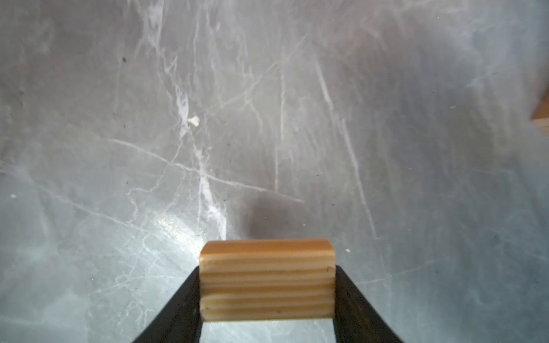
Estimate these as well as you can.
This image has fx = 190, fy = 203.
(1) What depth does the camera see the grooved wood block seen at x=267, y=255 at? Give it in cm.
Solution: roughly 8.5 centimeters
(2) Can you tell how far the spot at pixel x=147, y=245 is from the camera? Give it in cm.
Solution: roughly 13.1 centimeters
(3) Let me check the distance from the grooved wood block seen at x=267, y=255 to the spot at pixel x=366, y=285. Give it in cm.
Solution: roughly 10.0 centimeters
(4) distance from camera to the spot at pixel x=151, y=23? Give it in cm.
Solution: roughly 12.8 centimeters
(5) Need depth of the spot at pixel x=387, y=225 from the camera. Give it in cm.
Solution: roughly 13.9 centimeters
